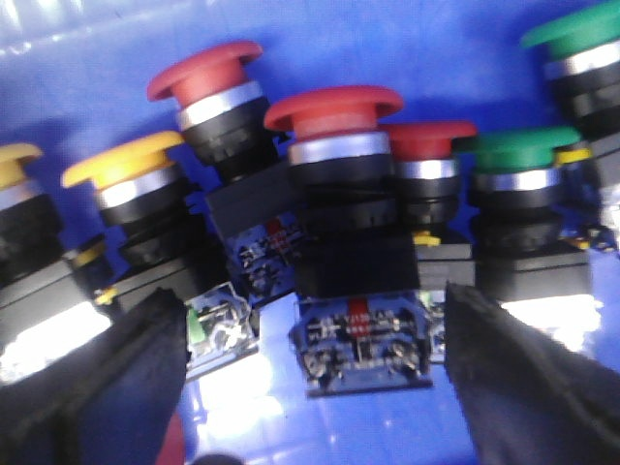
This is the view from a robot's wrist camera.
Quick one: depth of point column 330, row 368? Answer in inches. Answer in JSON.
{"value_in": 4.8}
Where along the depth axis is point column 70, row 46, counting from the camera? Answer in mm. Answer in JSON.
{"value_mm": 164}
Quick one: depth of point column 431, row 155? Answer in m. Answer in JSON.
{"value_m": 0.146}
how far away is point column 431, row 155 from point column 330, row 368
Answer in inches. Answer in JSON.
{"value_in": 2.8}
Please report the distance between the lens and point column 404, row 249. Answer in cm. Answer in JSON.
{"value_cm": 11.9}
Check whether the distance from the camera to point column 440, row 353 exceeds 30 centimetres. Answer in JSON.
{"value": false}
